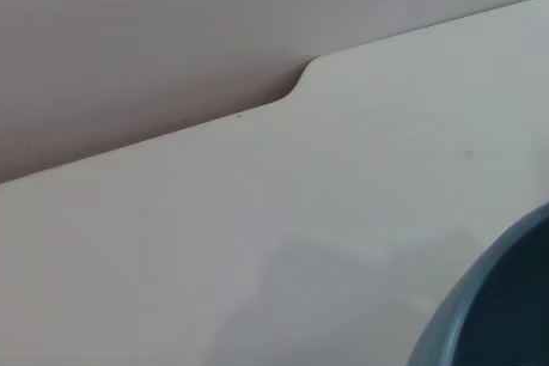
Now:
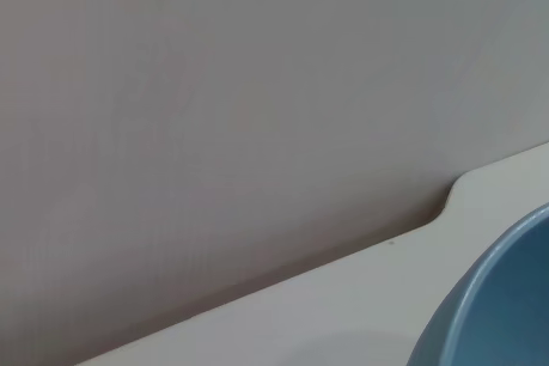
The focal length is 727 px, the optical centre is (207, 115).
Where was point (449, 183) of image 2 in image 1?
[300, 65]
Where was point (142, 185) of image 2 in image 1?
out of view
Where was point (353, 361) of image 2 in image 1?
[185, 223]
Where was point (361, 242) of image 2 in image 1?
[212, 117]
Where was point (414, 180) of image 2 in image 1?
[268, 57]
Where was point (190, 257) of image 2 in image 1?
[28, 116]
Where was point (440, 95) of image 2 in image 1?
out of view
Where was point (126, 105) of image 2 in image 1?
out of view
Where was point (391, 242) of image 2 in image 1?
[239, 115]
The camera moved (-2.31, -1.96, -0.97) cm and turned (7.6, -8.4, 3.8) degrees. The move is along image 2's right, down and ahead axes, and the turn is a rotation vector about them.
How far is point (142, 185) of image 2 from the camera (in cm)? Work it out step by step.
In image 1: out of view, so can't triangulate
Estimated depth ≈ 30.8 cm
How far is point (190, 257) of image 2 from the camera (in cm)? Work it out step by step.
In image 1: (28, 116)
Lens distortion: small
With the camera's turn undone = (28, 116) rotated by (-7.6, 8.4, -3.8) degrees = (140, 220)
Disparity in x = 140 - 190 = -50 px
Pixels from centre = 140 - 207 = -67 px
Depth = (focal length * move right - pixels from centre * move ahead) / disparity = (727 * (-2.31) - (-67) * (-0.97)) / (-50) = (-1679.37 - 64.99) / (-50) = -1744.36 / (-50) = 34.9 cm
